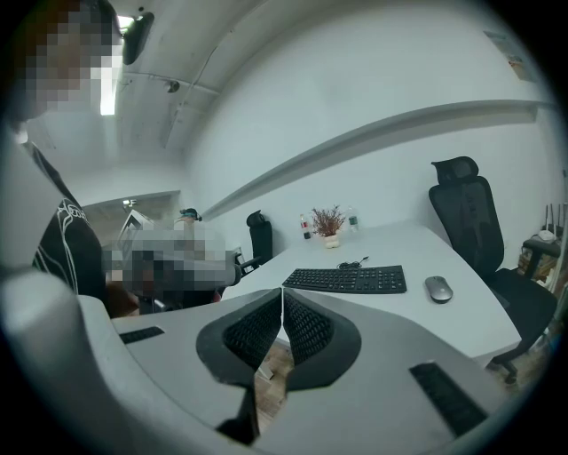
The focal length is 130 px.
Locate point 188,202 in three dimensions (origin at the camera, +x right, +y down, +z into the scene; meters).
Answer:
(-1.979, -0.507, 2.483)

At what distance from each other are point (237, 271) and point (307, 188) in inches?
46.09

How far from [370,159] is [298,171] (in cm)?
63.4

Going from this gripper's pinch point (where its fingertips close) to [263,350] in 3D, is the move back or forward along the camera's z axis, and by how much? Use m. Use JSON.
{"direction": "back", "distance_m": 0.033}

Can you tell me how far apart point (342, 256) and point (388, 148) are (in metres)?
0.871

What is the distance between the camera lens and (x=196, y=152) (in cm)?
203.6

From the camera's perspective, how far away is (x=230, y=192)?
1.655 metres

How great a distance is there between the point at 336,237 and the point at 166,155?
11.374ft

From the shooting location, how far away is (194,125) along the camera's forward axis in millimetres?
1875

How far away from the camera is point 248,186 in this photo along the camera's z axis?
1540 mm

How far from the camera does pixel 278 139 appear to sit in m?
1.089

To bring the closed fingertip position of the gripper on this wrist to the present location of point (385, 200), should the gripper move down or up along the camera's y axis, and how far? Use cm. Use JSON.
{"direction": "up", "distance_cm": 24.7}

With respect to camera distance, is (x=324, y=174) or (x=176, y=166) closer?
(x=324, y=174)

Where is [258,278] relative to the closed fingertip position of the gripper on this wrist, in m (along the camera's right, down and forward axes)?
(-0.119, 0.230, 0.583)

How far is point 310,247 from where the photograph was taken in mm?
976

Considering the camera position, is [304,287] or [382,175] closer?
[304,287]

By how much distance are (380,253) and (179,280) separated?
2.281 ft

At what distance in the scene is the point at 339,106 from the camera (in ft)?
2.417

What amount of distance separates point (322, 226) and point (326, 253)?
17.2 centimetres

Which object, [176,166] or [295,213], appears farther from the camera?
[176,166]

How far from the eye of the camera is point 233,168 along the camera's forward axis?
59.83 inches

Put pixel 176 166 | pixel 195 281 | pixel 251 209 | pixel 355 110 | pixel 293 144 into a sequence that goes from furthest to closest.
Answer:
pixel 176 166, pixel 251 209, pixel 293 144, pixel 355 110, pixel 195 281

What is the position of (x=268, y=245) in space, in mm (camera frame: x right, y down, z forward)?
(-149, 214, 1445)

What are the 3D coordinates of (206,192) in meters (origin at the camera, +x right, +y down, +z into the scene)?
(-1.289, -0.574, 2.071)

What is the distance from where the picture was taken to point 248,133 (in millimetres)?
1264

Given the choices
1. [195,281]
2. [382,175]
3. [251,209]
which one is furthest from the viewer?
[251,209]

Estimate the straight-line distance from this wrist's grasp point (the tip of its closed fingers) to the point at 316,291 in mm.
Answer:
389
